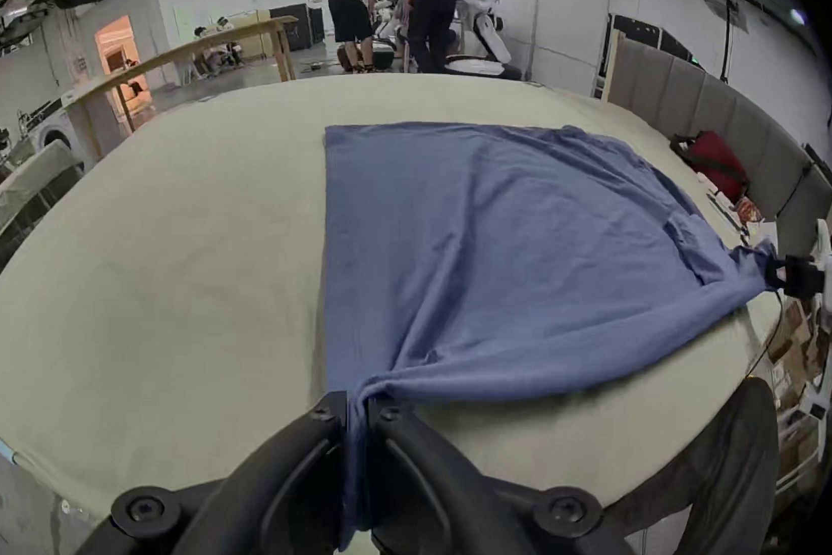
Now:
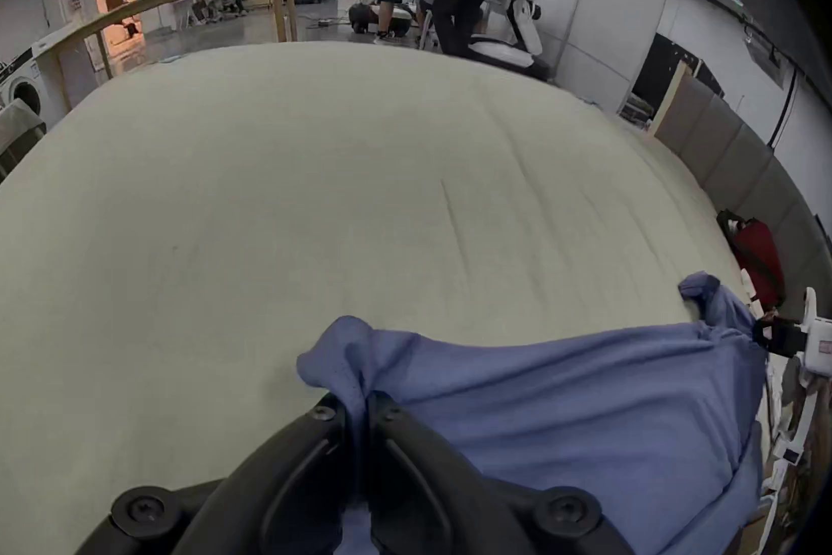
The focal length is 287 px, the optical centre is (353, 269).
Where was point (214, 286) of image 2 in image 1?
[288, 164]
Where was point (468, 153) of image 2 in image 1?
[415, 115]
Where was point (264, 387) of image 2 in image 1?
[316, 183]
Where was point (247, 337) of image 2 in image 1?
[307, 173]
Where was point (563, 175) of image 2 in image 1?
[482, 118]
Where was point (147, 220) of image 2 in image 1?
[240, 156]
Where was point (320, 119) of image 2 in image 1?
[329, 112]
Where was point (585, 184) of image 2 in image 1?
[500, 121]
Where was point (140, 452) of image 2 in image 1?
[250, 215]
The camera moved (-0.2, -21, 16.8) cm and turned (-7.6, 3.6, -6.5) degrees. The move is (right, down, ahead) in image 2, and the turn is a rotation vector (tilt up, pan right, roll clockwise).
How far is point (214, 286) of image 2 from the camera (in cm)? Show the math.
Same point in image 1: (288, 164)
Lens distortion: too large to triangulate
Estimated depth ≈ 17.2 cm
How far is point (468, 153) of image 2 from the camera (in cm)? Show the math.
Same point in image 1: (415, 115)
Lens distortion: too large to triangulate
Estimated depth ≈ 27.9 cm
